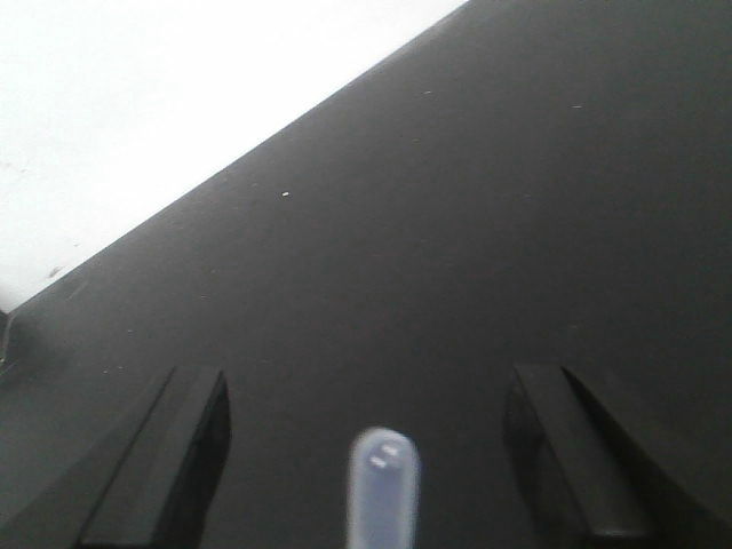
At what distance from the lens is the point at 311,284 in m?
0.36

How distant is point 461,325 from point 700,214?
12.0cm

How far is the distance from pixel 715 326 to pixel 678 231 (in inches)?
2.18

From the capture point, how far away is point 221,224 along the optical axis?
1.588 feet

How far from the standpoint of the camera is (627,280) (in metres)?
0.25

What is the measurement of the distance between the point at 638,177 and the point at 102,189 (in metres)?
0.47

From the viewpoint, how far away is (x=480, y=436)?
0.23 m

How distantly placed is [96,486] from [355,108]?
0.48m

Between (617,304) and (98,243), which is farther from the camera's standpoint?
(98,243)

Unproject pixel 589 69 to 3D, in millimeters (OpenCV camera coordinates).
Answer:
(155, -130, 392)

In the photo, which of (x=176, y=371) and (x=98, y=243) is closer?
(x=176, y=371)

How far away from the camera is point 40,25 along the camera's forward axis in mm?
465

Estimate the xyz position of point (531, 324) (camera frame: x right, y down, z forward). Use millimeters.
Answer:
(76, 31, 259)

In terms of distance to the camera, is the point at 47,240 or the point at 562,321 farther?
the point at 47,240

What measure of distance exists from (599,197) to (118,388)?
322 mm

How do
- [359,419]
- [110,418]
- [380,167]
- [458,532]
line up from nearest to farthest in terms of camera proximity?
[458,532] < [359,419] < [110,418] < [380,167]

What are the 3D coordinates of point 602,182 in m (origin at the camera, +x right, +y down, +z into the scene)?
(0.127, -0.040, 0.305)

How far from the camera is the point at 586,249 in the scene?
10.86 inches

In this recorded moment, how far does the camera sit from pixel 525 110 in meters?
0.39

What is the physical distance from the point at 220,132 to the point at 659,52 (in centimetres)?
39.1

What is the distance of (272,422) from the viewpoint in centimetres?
29.0

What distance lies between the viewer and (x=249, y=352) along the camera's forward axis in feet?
1.11

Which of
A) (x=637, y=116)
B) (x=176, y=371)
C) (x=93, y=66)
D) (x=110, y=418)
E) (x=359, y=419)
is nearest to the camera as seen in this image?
(x=176, y=371)
